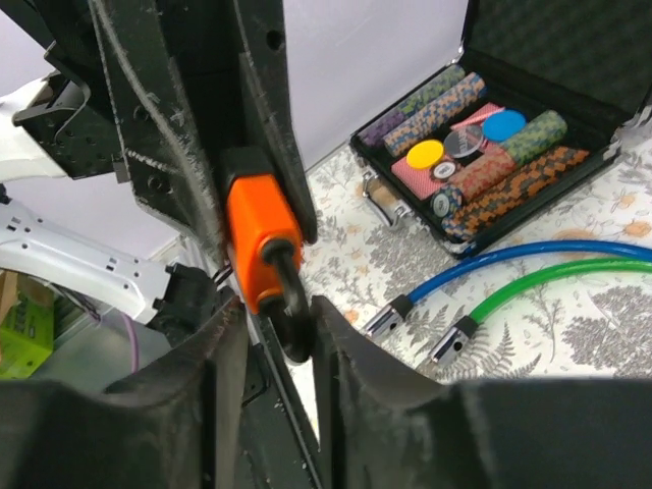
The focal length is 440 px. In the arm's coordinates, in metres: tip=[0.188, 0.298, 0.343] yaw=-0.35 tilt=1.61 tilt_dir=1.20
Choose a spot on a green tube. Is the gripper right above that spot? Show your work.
Green tube: at (592, 265)
Where the gripper would land: (277, 303)
Error right in the image ≈ 0.149 m
Error up in the image ≈ 0.186 m
Image right, in the arm's axes = (cos(yaw), sin(yaw)) = (cos(-0.35), sin(-0.35)) = (0.939, -0.343)
Image up, in the arm's axes = (-sin(yaw), cos(yaw)) = (0.343, 0.939)
Move = error right × image right + error up × image up = 0.149 × (0.939, -0.343) + 0.186 × (0.343, 0.939) = (0.204, 0.124) m
Target = tip + move = (0.188, 0.298) + (0.204, 0.124) = (0.392, 0.422) m
Distance to move = √(0.204² + 0.124²) = 0.239 m
Lined up (within 0.02 m)? 0.239 ≥ 0.02, so no
